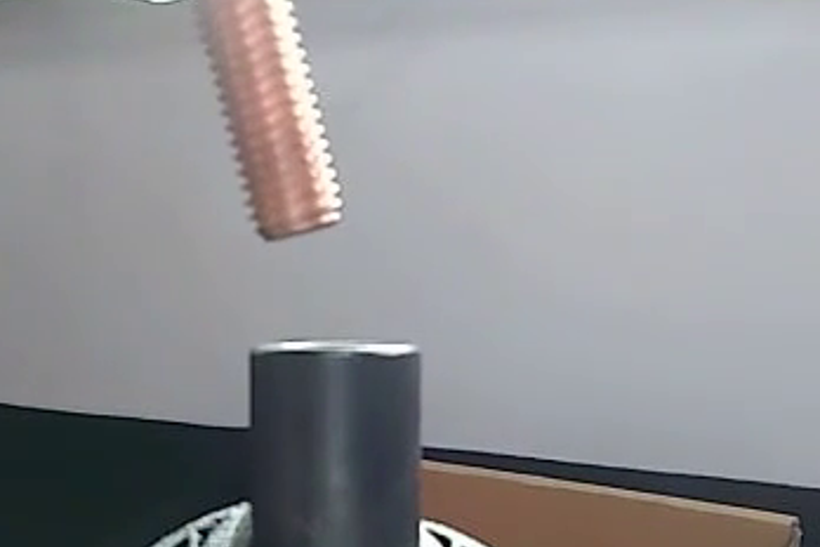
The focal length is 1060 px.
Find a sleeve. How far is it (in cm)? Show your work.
Pixel: (335, 501)
Opposite edges: (254, 516), (421, 513)
Span in the image = √((421 − 254)² + (516 − 513)²) = 167 px
Actual span ≈ 1.9 cm
Distance from the camera = focal length × actual span / span in the image = 1060 × 1.9 / 167 = 12.1 cm
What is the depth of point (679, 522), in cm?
39.0
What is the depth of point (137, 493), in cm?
52.8
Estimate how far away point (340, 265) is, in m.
0.576
